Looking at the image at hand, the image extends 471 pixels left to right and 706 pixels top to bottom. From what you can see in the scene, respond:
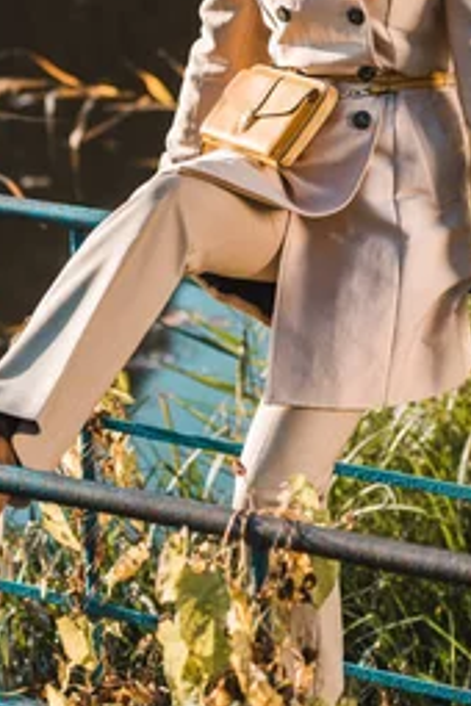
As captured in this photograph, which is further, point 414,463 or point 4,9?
point 4,9

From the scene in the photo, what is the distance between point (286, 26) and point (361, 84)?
11 centimetres

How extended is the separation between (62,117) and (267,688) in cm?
576

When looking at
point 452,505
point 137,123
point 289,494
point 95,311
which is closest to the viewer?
point 289,494

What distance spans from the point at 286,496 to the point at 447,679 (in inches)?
68.5

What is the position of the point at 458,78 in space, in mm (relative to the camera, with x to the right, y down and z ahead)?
(250, -308, 2892)

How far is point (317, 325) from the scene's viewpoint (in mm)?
2834

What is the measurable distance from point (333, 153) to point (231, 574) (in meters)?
0.73

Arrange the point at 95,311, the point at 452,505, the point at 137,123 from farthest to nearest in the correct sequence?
1. the point at 137,123
2. the point at 452,505
3. the point at 95,311

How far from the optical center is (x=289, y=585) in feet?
7.29

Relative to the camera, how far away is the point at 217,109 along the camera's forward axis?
295 cm

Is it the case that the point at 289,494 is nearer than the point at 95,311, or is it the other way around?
the point at 289,494

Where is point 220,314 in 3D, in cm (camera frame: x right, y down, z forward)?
(-4, -9, 620)

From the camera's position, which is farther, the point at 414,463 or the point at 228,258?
the point at 414,463

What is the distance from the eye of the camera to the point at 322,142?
2.89 metres

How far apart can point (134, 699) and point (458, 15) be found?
0.83 meters

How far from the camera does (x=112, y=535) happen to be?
3569mm

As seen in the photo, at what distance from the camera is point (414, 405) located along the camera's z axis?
428cm

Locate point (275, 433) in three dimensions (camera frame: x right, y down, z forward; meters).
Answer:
(0.04, 0.09, 2.84)

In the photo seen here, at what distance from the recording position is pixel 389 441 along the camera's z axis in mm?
4257

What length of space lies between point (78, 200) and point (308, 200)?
165 inches

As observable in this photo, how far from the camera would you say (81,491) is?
2.13 metres

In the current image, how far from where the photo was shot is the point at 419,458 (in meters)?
4.19
